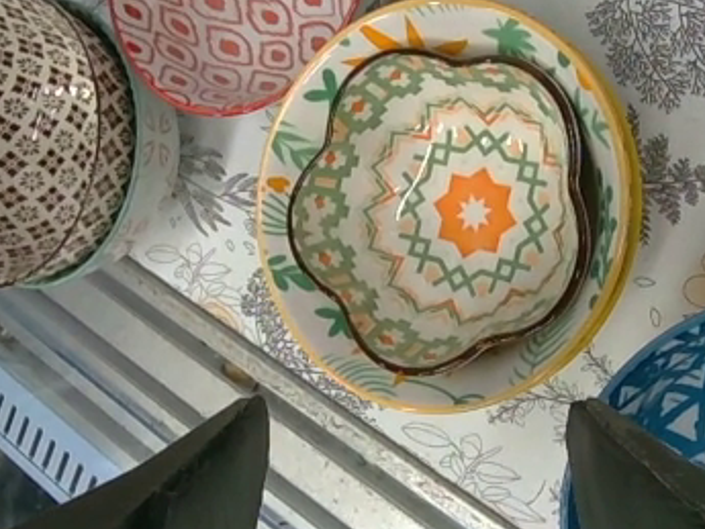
the surface at (370, 223) camera distance ... 0.278 meters
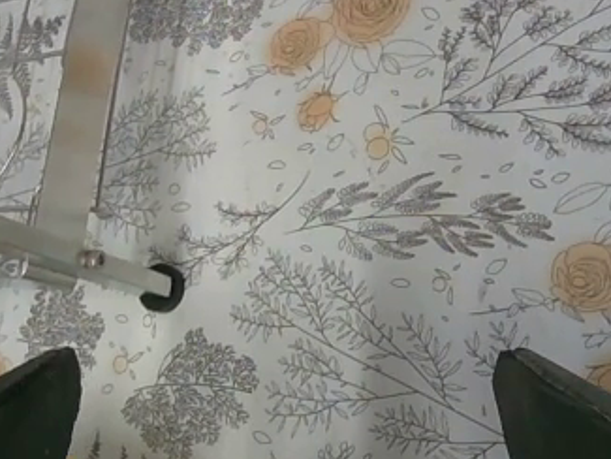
the surface at (472, 55) camera distance ... 0.311 meters
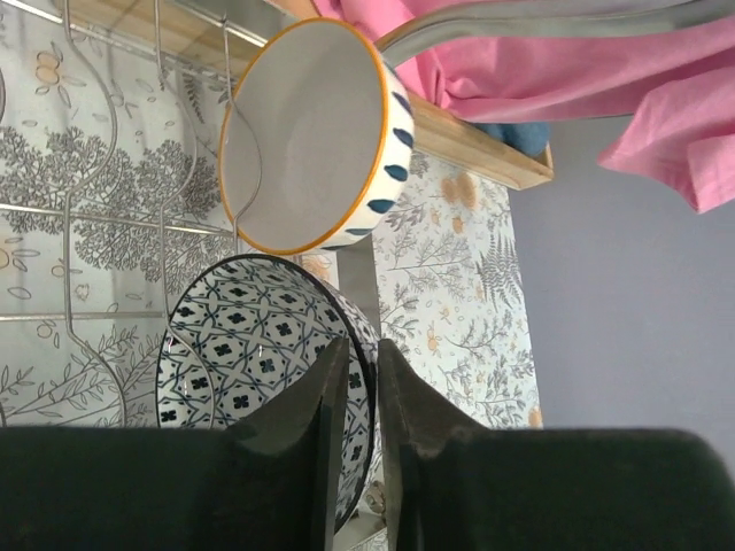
the surface at (162, 355) camera distance ... 0.195 meters
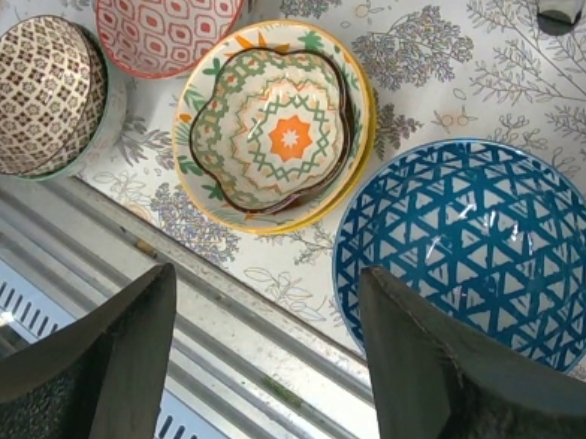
the surface at (317, 414) camera distance ... 0.366 meters
